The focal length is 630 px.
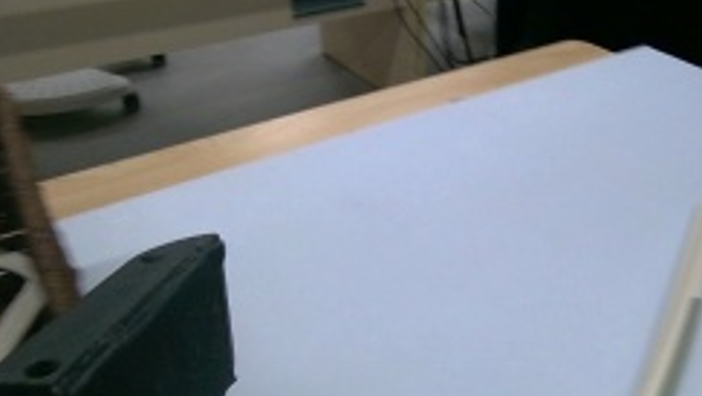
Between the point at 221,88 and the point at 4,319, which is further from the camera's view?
the point at 221,88

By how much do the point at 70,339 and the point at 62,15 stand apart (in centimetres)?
147.6

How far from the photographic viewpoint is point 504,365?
321 mm

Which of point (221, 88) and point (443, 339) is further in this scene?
point (221, 88)

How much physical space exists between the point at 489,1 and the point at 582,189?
192.8 centimetres

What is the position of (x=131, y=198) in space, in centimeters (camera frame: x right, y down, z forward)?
(-16.4, 0.1, 50.5)

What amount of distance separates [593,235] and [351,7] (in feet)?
4.54

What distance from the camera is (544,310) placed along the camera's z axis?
35.3 cm

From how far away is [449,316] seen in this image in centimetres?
35.4

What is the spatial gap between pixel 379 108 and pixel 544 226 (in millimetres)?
252

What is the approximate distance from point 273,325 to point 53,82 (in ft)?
5.57

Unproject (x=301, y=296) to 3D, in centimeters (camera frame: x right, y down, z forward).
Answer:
(-2.7, 5.8, 37.6)

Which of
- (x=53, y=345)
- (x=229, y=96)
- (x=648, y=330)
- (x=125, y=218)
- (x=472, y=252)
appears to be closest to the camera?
(x=53, y=345)

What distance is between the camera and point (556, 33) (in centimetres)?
153.7

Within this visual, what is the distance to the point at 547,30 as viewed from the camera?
153.2 centimetres

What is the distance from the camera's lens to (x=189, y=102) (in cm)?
200.5

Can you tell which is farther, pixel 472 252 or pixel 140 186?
pixel 140 186

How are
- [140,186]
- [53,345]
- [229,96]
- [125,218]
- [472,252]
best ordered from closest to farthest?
[53,345] → [472,252] → [125,218] → [140,186] → [229,96]

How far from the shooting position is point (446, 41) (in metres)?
2.00

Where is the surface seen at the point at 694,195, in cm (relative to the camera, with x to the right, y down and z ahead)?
(25.9, -0.3, 44.1)

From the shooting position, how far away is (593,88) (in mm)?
605

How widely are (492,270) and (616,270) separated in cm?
8.0

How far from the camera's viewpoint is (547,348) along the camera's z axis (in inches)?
12.94
